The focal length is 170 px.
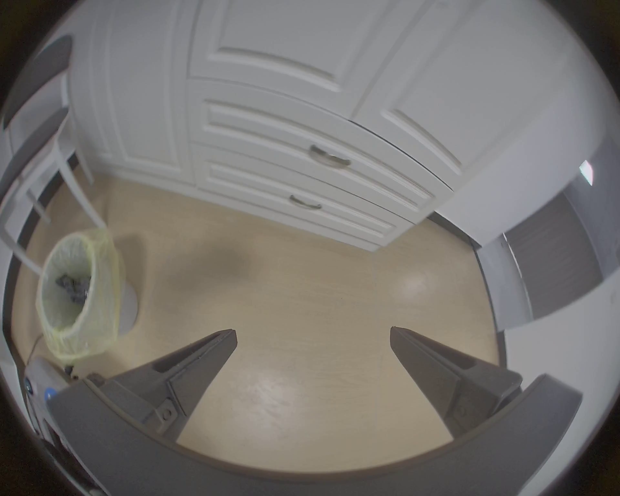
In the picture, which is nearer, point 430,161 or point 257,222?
point 430,161

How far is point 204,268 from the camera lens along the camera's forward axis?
484 millimetres

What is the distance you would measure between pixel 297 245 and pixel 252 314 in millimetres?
302

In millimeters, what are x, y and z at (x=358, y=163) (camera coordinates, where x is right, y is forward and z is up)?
(128, 399, 221)

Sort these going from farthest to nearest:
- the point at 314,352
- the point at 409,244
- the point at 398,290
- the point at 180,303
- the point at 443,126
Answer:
the point at 409,244 → the point at 398,290 → the point at 314,352 → the point at 180,303 → the point at 443,126

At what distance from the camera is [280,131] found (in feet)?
1.137

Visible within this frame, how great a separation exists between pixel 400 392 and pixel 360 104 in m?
0.948

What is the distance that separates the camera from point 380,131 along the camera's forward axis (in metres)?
0.320

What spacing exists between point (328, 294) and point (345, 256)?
194 mm

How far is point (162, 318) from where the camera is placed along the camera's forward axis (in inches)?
14.39

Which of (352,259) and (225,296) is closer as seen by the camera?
(225,296)

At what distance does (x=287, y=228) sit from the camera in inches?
26.50

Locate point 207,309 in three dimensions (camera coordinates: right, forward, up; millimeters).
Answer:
(-304, 433, -182)

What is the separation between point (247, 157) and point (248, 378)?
62.3 centimetres

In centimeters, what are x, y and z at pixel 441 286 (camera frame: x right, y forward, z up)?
(84.8, 89.2, -24.3)

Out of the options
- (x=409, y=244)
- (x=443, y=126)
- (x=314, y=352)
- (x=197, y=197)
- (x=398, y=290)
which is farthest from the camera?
(x=409, y=244)

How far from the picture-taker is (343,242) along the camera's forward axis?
0.736 m

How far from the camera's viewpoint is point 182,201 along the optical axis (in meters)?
0.555

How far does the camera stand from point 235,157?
0.417 meters

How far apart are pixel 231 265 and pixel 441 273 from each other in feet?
4.083

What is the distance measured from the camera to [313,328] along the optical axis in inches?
20.51

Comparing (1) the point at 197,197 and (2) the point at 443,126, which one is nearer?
(2) the point at 443,126

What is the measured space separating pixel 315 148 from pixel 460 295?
53.99 inches
